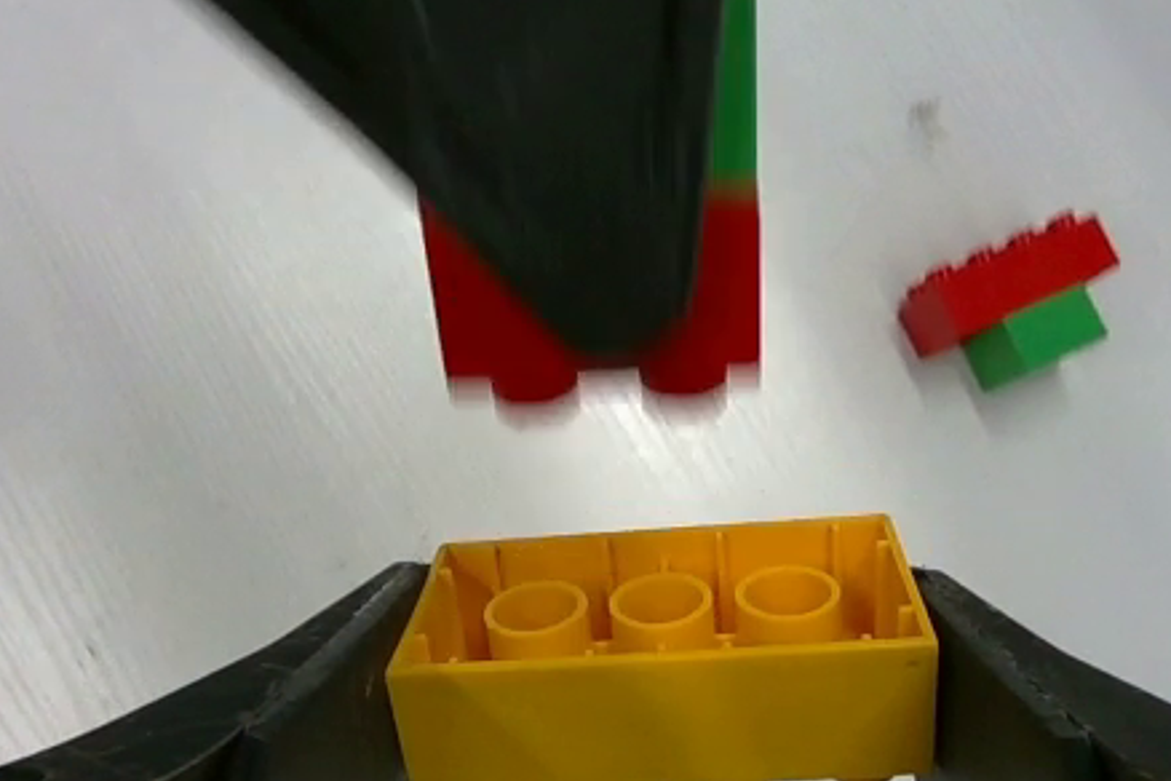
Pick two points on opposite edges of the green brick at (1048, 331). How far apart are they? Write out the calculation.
True size ≈ 4.2 cm
Opposite edges: (972, 370), (1094, 309)
Size in pixels = √((1094 - 972)² + (370 - 309)²) = 136 px
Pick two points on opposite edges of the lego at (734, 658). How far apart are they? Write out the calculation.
True size ≈ 6.2 cm
Opposite edges: (389, 680), (933, 646)
Size in pixels = √((933 - 389)² + (680 - 646)²) = 545 px
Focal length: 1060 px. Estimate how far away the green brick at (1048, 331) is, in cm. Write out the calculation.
Distance from the camera = focal length · true size / size in pixels = 1060 · 4.2 / 136 = 32.7 cm
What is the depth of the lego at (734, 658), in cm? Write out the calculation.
Distance from the camera = focal length · true size / size in pixels = 1060 · 6.2 / 545 = 12.1 cm
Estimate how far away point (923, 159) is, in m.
0.365
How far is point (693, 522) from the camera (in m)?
0.331
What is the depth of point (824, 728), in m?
0.122
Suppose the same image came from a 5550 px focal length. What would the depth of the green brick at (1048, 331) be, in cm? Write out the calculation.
Distance from the camera = focal length · true size / size in pixels = 5550 · 4.2 / 136 = 171.4 cm
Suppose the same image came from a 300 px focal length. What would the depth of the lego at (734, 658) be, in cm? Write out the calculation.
Distance from the camera = focal length · true size / size in pixels = 300 · 6.2 / 545 = 3.4 cm
